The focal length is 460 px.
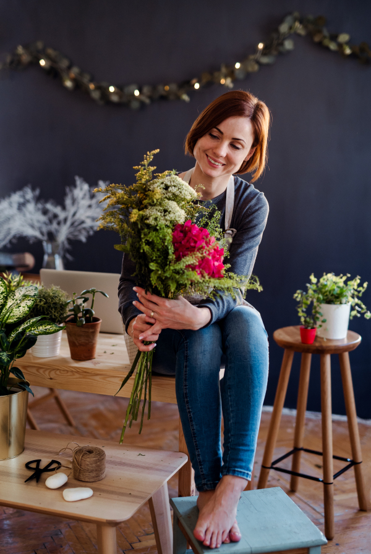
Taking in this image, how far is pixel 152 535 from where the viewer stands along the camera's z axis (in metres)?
1.72

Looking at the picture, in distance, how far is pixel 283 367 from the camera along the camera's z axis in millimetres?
1952

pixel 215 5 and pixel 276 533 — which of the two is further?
pixel 215 5

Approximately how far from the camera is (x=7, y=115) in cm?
336

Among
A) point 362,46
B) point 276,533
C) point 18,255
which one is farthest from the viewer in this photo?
point 18,255

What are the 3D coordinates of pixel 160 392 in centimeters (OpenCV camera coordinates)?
(-8, 37, 146)

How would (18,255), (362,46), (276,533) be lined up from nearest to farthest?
(276,533) → (362,46) → (18,255)

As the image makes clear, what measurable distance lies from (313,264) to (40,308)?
5.80 ft

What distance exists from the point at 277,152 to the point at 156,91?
2.91ft

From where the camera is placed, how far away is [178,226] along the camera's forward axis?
1.18 metres

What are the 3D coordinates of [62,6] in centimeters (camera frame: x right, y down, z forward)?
(-84, -185, 313)

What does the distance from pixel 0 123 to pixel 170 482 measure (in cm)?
276

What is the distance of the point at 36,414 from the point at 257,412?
1.92 m

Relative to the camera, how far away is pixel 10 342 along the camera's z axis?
1.37 meters

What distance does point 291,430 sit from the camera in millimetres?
2633

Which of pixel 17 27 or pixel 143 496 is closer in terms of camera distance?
pixel 143 496

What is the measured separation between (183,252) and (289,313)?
1.85 m

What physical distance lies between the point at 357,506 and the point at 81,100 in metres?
2.91

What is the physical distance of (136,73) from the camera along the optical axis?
9.93ft

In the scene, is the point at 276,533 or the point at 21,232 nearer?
the point at 276,533

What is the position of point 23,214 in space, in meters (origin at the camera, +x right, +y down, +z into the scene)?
(-1.17, -0.46, 3.31)

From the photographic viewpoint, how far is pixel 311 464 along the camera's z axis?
88.6 inches

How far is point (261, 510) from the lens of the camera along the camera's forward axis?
1.18m
